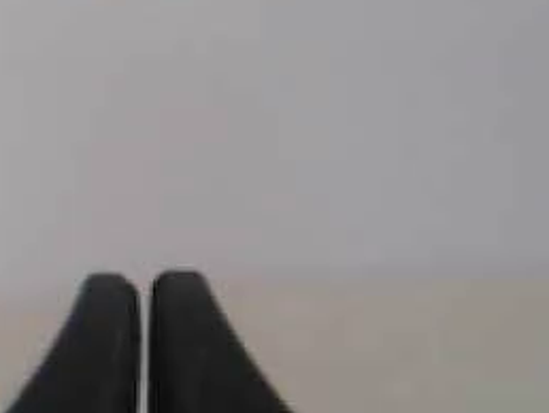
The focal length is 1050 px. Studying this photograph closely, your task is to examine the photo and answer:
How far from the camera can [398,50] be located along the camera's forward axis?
0.676 meters

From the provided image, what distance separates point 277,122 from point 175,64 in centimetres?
7.8

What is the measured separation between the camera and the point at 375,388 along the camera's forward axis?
61.9 cm

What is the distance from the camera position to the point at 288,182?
70.0 centimetres

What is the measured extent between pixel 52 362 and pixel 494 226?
664mm

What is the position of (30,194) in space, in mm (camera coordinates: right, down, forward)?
(-157, -7, 673)

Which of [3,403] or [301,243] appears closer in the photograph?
[3,403]

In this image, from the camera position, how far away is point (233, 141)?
0.682m

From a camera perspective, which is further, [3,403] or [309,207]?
[309,207]

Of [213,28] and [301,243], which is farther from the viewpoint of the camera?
[301,243]

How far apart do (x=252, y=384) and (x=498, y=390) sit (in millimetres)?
547

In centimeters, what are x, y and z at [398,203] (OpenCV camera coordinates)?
(8.2, -0.3, 71.9)

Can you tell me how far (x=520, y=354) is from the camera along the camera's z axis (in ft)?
2.158

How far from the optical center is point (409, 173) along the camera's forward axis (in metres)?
0.712

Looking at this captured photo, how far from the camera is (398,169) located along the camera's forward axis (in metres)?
0.709

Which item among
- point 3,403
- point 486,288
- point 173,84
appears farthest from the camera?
point 486,288

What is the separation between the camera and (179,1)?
63.8 centimetres

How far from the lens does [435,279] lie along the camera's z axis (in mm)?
746

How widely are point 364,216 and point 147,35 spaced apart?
0.193 m

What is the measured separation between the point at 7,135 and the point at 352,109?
0.223 meters

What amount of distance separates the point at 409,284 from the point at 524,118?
5.31 inches

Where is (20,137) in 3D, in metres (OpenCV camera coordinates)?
(-0.161, -0.043, 0.656)

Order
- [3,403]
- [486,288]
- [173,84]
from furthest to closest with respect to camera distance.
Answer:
[486,288]
[173,84]
[3,403]
